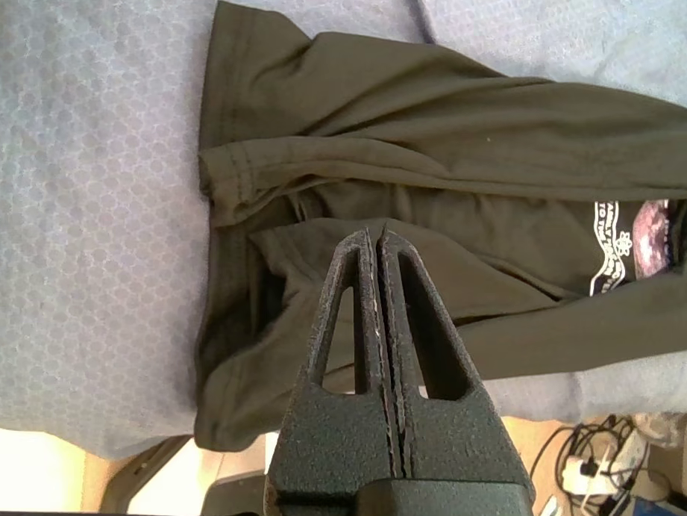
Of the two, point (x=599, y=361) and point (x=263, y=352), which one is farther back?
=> point (x=599, y=361)
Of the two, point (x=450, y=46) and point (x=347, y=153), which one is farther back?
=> point (x=450, y=46)
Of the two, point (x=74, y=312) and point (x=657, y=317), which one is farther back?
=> point (x=657, y=317)
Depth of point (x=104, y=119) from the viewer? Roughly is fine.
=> 24 cm
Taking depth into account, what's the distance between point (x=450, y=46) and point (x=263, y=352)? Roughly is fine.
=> 24 cm
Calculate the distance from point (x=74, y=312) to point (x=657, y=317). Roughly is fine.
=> 42 cm
